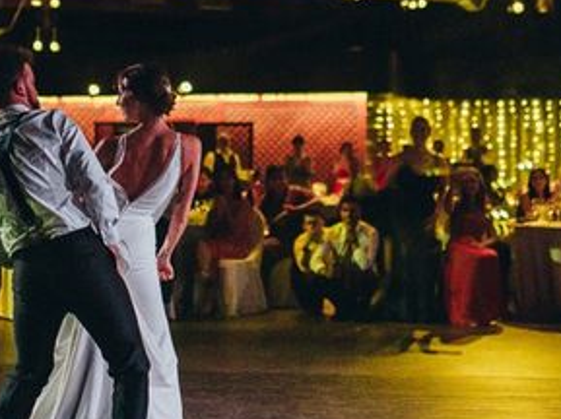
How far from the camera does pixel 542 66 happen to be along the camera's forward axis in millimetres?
18767

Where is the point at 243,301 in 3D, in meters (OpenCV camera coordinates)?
(-0.28, 0.70, 11.71)

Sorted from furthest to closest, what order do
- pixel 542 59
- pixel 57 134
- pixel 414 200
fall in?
1. pixel 542 59
2. pixel 414 200
3. pixel 57 134

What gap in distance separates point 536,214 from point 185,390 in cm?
473

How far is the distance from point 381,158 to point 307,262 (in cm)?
164

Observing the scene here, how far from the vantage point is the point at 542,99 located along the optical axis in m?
18.8

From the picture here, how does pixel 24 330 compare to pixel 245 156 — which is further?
pixel 245 156

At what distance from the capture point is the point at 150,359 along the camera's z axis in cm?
538

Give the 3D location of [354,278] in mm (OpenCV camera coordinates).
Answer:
(538, 501, 11218)

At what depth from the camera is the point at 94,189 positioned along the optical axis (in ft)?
15.8

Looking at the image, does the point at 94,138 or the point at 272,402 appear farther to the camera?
the point at 94,138

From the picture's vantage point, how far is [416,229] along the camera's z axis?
11.2 metres

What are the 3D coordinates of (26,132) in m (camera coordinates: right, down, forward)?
(-0.79, -0.24, 4.77)

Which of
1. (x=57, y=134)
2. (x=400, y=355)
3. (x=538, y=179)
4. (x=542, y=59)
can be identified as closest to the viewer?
(x=57, y=134)

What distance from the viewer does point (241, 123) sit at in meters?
19.3

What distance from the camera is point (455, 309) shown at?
35.7 ft

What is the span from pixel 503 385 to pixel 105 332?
3552 millimetres

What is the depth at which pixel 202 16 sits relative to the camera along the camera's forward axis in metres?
19.8

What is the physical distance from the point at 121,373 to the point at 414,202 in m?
6.47

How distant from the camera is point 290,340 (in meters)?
10.00

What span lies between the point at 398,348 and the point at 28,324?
4932 mm

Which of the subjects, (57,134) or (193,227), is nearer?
(57,134)

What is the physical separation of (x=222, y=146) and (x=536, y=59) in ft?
13.6
